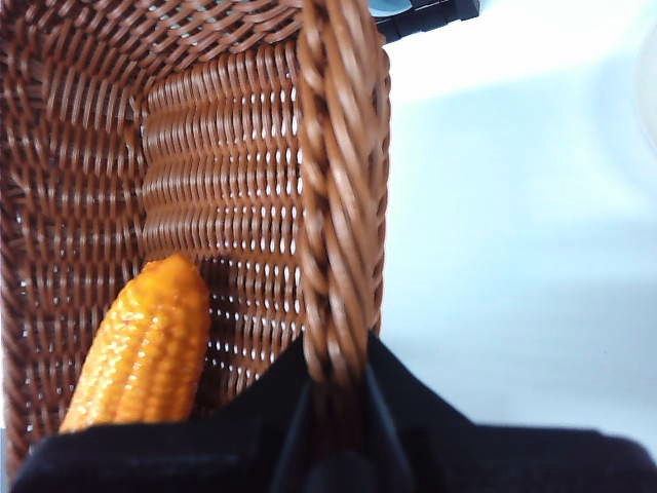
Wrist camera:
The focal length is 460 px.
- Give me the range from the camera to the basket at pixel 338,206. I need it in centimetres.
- 10 cm.
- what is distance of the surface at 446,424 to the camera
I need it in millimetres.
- 77 mm.
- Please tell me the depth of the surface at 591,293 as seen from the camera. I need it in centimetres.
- 28 cm.
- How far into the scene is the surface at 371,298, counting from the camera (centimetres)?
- 11 cm.
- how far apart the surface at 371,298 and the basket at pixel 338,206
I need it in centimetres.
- 2 cm.
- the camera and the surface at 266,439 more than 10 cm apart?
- No.
